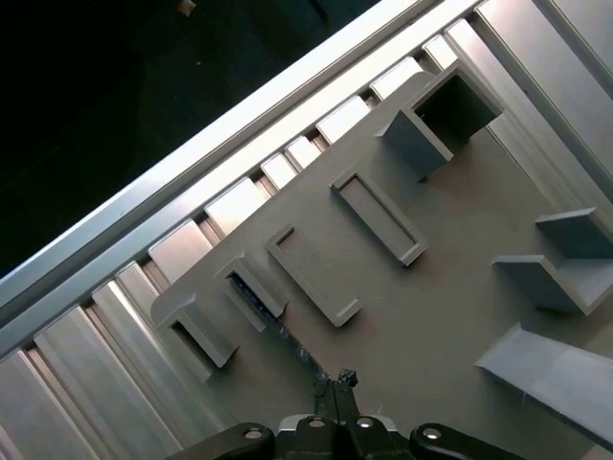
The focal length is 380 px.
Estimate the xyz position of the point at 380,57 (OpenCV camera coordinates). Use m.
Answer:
(0.044, -0.103, 0.220)

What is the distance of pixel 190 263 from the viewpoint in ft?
0.69

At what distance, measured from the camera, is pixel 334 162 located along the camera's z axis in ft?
0.69

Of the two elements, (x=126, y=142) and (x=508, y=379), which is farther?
(x=126, y=142)

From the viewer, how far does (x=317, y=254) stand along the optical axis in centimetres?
19.9

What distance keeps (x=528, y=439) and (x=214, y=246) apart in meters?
0.20

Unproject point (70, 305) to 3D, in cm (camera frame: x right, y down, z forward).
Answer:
(-13.1, 3.9, 20.9)

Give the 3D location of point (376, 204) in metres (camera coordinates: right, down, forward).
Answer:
(0.037, -0.016, 0.198)

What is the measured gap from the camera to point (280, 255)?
7.70 inches

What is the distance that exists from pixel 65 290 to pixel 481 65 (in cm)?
27.0

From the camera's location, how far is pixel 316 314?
205mm

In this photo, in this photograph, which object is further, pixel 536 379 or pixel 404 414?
pixel 404 414

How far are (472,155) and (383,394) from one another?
0.14 m

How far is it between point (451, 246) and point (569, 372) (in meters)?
0.08

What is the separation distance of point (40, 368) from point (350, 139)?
0.698 ft

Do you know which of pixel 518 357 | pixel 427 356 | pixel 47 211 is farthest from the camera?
pixel 47 211

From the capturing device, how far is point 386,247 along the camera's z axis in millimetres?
207

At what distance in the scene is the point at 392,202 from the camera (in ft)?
0.64

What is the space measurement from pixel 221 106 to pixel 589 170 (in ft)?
2.89

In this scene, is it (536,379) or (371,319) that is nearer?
(536,379)

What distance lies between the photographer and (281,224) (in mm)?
207

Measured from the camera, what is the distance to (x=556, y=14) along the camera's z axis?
0.735 ft

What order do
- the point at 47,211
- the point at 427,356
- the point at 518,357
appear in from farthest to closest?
the point at 47,211 → the point at 427,356 → the point at 518,357
